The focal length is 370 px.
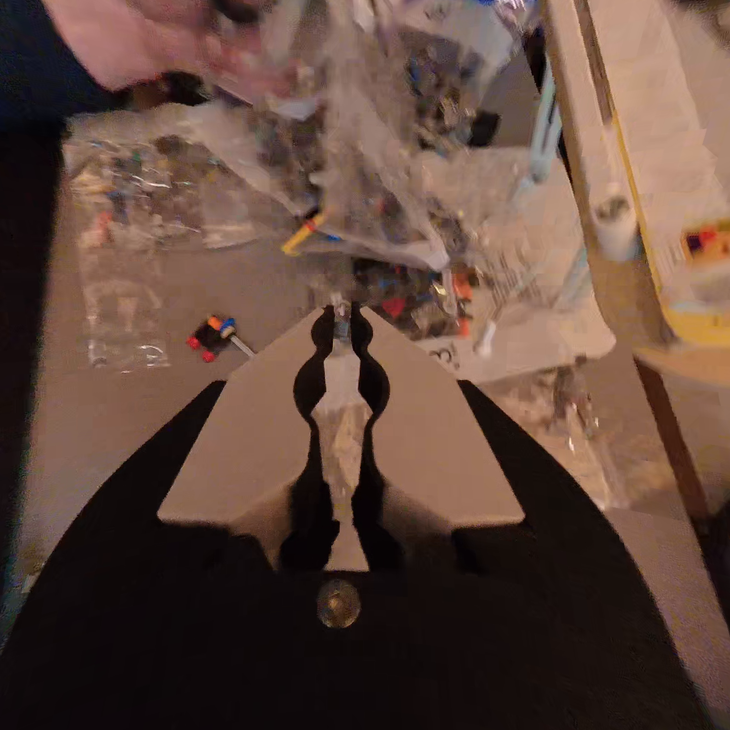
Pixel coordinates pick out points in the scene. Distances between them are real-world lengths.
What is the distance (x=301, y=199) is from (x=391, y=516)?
1.047 feet

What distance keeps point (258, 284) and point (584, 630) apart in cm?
30.8

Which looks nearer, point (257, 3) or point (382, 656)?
point (382, 656)

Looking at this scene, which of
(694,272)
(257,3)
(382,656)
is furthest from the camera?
(257,3)

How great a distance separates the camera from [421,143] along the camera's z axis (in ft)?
1.22

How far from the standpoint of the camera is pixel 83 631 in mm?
49

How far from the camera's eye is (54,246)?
0.982 ft

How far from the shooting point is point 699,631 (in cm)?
30.0

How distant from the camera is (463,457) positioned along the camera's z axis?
7.7 cm

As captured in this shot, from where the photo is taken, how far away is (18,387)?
261 mm

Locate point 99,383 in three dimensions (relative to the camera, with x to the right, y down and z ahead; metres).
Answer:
(-0.209, 0.013, 0.280)

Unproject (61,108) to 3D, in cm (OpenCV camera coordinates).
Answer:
(-25.0, -21.2, 27.9)

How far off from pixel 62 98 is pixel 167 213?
110 millimetres

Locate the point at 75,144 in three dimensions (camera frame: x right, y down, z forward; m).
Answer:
(-0.246, -0.188, 0.290)

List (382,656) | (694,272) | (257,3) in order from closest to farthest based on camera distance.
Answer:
(382,656), (694,272), (257,3)

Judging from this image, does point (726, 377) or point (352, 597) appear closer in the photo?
point (352, 597)

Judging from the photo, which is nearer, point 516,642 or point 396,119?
point 516,642

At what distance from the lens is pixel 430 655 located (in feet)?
0.16

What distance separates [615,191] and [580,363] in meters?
0.21

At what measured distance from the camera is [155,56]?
237 millimetres

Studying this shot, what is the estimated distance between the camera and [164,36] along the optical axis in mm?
221

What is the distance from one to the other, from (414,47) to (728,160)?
13.74 inches

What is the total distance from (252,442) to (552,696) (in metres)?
0.06
